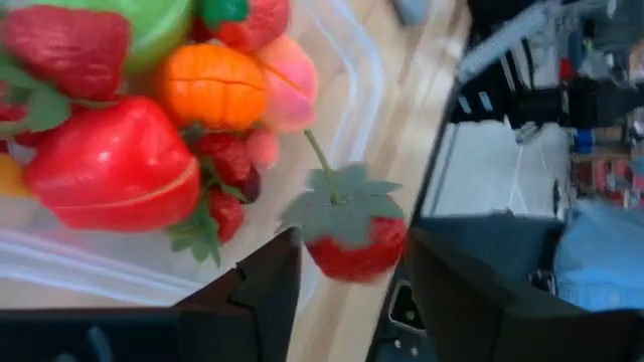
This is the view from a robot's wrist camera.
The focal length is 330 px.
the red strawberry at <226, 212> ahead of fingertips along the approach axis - 5.7 cm
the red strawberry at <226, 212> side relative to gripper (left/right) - left
